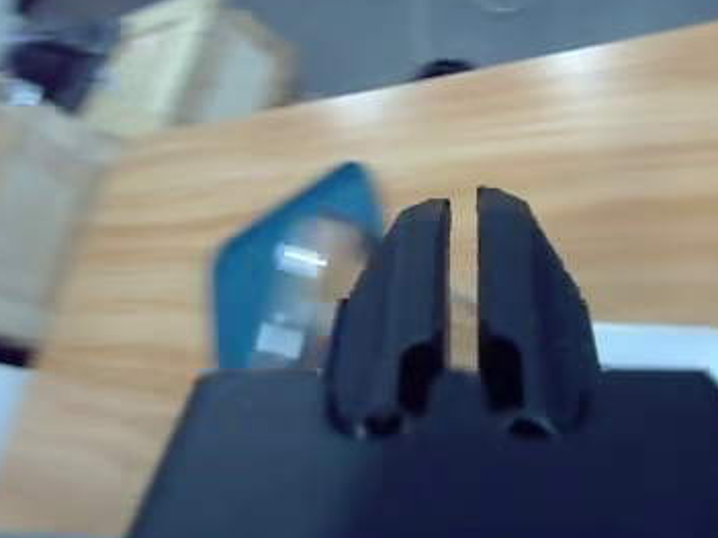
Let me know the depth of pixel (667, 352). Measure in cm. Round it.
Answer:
~20 cm
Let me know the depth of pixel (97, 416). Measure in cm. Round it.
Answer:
~79 cm
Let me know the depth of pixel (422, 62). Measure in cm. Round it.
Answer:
~184 cm
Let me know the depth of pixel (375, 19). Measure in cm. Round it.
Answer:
~206 cm
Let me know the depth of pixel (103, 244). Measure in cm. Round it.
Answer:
~94 cm
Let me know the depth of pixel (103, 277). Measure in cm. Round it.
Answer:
~91 cm
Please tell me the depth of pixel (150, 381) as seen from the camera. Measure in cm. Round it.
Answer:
~75 cm
